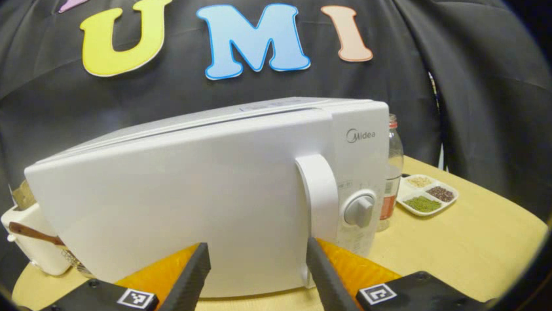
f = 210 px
the spot at (213, 281) z-depth: 19.9 centimeters.
depth reading for the spot at (410, 51): 70.3 centimeters.
the microwave door seen at (175, 207) distance from viewpoint: 15.8 centimeters.
distance the microwave door seen at (175, 207) to the spot at (410, 51): 107.6 centimeters.
nearer the camera, the spot at (228, 135) or the bottle seen at (391, 174): The spot at (228, 135).
depth at the spot at (202, 156): 15.1 centimeters.
the handle seen at (319, 193) / the bottle seen at (391, 174) distance: 22.4 centimeters.
